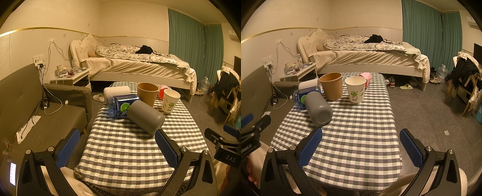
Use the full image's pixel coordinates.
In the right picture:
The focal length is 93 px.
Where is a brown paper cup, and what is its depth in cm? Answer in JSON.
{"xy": [332, 86], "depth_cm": 31.0}
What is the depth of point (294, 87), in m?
0.680
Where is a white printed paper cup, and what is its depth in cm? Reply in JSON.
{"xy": [355, 89], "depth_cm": 28.8}
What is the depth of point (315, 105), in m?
0.231
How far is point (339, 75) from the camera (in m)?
0.348
